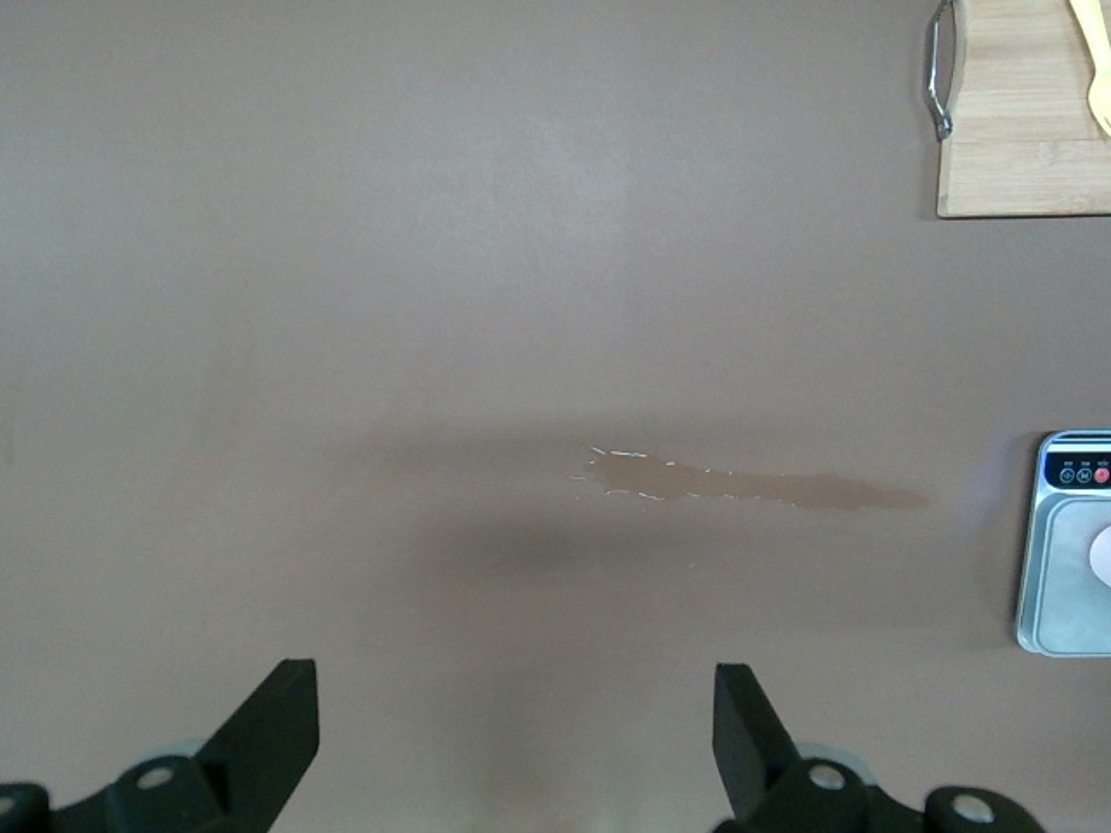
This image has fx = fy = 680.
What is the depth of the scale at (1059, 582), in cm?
59.8
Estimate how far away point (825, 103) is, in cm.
52.5
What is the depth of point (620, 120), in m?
0.530
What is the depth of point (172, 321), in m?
0.565
